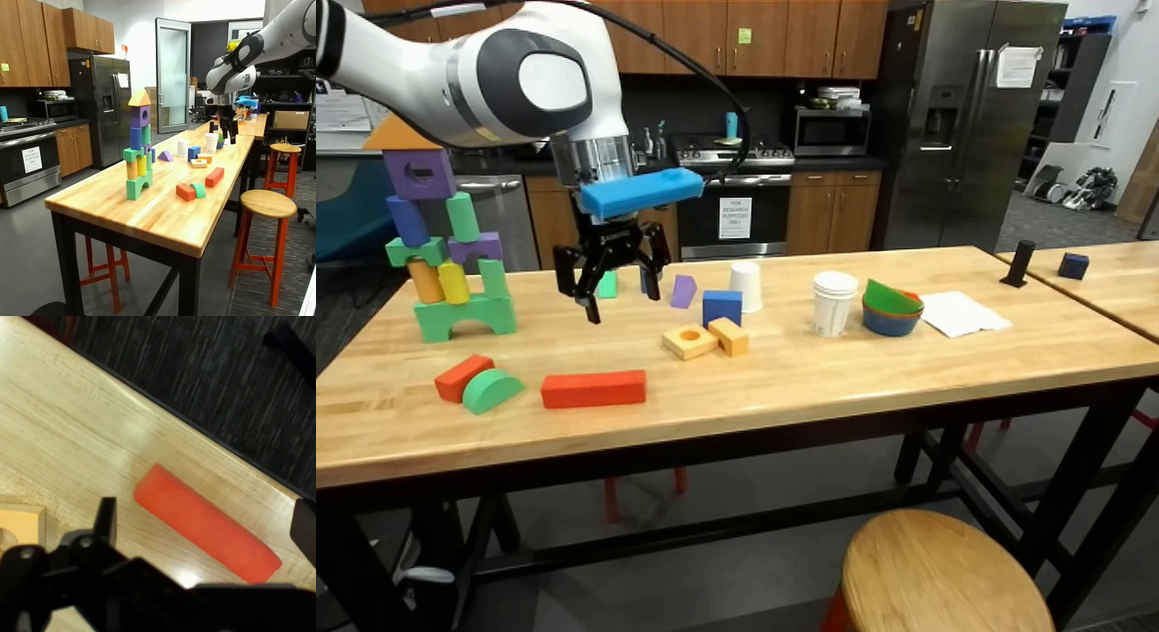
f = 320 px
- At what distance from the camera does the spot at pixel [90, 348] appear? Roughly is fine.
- ~4ft
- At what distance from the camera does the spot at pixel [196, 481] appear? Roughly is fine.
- ~1ft
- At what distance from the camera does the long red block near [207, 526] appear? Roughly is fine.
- ~1ft
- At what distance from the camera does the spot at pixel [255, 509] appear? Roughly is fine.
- ~1ft
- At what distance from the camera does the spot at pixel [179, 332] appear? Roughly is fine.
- ~4ft
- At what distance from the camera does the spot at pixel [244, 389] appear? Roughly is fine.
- ~4ft
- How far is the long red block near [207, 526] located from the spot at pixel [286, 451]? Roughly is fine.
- ~4ft
